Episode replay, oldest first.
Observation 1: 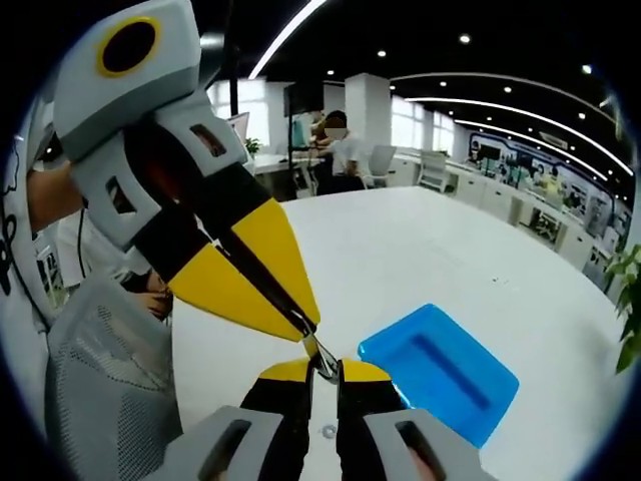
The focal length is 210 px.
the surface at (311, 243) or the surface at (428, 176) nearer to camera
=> the surface at (311, 243)
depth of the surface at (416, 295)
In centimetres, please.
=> 33.5 centimetres
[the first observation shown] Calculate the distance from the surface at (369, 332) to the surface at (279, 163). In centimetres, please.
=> 186.5 centimetres
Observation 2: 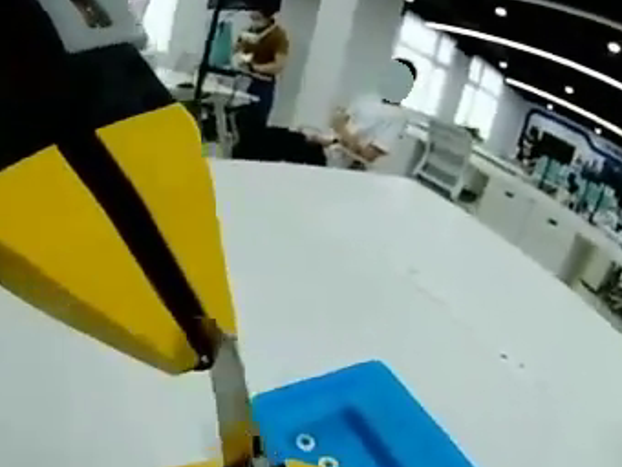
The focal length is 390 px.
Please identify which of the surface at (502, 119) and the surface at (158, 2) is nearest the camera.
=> the surface at (158, 2)
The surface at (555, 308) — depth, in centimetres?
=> 67.9 centimetres
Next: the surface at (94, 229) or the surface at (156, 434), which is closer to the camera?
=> the surface at (94, 229)
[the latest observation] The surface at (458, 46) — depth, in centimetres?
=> 471.3 centimetres
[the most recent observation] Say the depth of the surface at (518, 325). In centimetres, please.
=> 55.8 centimetres
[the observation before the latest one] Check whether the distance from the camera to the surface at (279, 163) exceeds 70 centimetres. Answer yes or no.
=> yes
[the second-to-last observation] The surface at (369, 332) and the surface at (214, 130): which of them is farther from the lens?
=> the surface at (369, 332)
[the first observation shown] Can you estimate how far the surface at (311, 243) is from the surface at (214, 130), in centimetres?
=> 42.0 centimetres
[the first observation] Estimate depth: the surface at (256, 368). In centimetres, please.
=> 22.3 centimetres
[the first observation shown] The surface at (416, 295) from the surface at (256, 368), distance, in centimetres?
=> 27.5 centimetres
